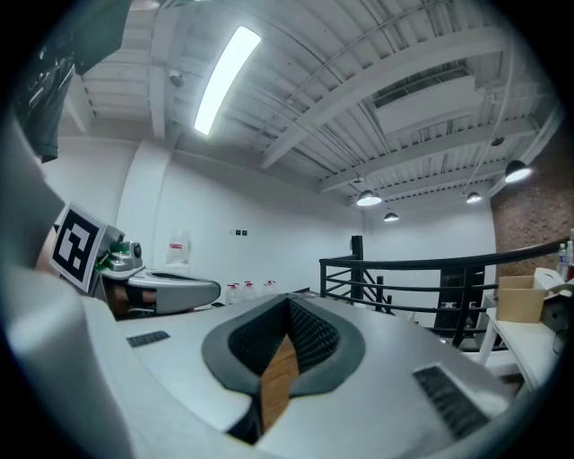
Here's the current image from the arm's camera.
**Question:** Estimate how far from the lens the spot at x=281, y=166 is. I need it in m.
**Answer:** Roughly 3.025 m.

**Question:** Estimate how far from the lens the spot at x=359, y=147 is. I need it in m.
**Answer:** Roughly 2.282 m.

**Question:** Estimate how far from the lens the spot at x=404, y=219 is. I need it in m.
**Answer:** Roughly 4.323 m.

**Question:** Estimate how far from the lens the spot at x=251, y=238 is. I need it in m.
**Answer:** Roughly 2.463 m.

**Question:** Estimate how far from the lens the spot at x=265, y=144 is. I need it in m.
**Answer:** Roughly 2.353 m.

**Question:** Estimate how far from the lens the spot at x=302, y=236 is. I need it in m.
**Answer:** Roughly 3.223 m.

